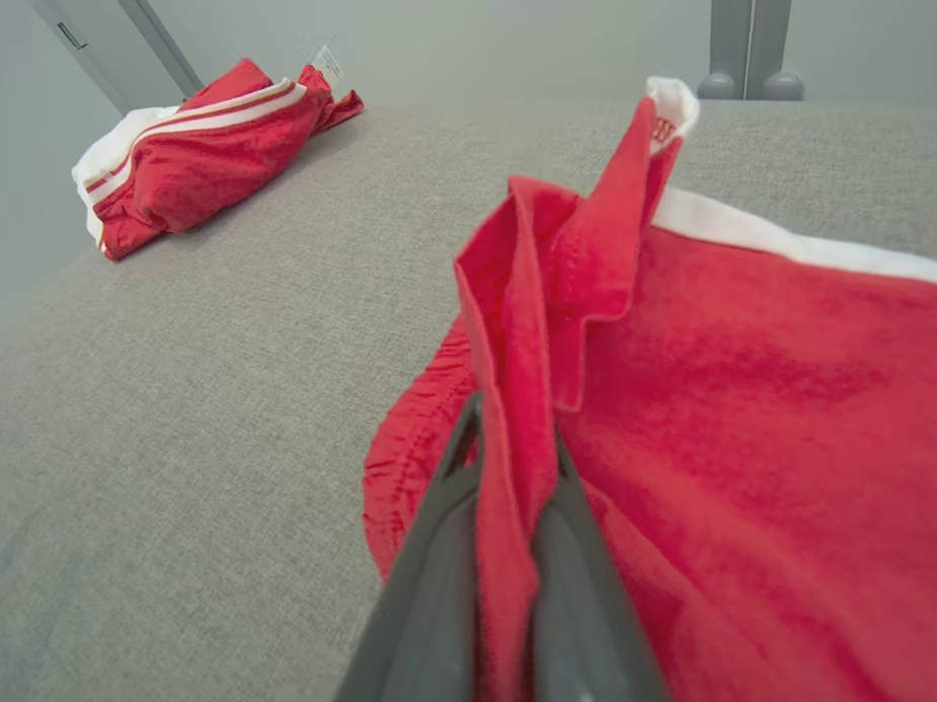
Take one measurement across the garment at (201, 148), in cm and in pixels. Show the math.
Physical size ≈ 18.7 cm
Opposite edges: (87, 206), (328, 85)
Size in the image = √((328 - 87)² + (206 - 85)²) = 270 px
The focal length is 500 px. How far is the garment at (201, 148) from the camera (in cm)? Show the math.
Distance = focal length · physical size / size in the image = 500 · 18.7 / 270 = 34.6 cm
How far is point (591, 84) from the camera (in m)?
0.61
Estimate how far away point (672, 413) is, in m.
0.15
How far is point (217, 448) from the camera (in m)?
0.21
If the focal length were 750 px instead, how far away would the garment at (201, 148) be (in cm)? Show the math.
Distance = focal length · physical size / size in the image = 750 · 18.7 / 270 = 51.9 cm
